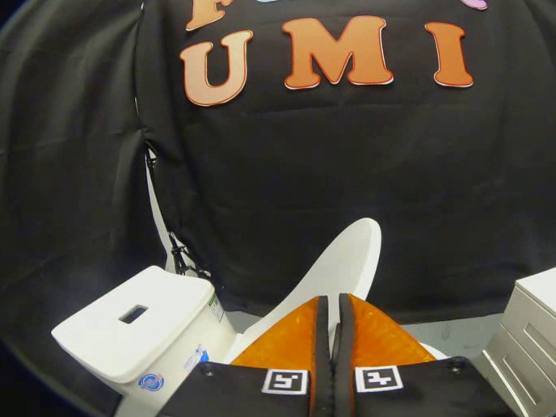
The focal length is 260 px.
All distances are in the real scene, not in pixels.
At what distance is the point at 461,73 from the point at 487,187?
1.683 feet

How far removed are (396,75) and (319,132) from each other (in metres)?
0.36

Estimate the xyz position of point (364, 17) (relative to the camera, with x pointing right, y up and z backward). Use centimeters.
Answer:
(26.7, 78.3, -64.6)

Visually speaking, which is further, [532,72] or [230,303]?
[230,303]

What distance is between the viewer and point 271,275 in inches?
46.58

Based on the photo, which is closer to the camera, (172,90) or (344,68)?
(344,68)

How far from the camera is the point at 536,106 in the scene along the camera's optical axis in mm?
549

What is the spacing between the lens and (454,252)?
34.52 inches

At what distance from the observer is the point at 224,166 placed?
1043 millimetres

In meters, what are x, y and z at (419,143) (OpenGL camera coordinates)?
(0.481, 0.255, -0.778)

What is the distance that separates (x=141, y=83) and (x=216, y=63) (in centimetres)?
45.5

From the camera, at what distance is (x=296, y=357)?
0.09 m

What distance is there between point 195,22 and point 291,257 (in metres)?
1.28

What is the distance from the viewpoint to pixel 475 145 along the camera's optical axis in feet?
2.33

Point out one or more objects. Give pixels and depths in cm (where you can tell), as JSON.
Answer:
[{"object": "raised toilet lid", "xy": [341, 261]}, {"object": "tank", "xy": [147, 318], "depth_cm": 45.0}]

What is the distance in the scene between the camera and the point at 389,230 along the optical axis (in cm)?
92.8

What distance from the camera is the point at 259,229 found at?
1.11m
